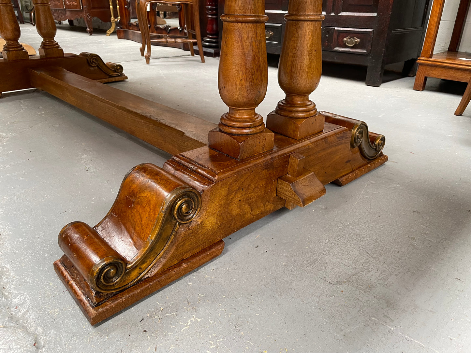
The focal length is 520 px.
the long wooden stretcher beam at (126, 110) breadth = 10.2 cm
distance the stepped wooden base at (219, 204) to the wooden plinth base at (135, 289) = 22.6 cm
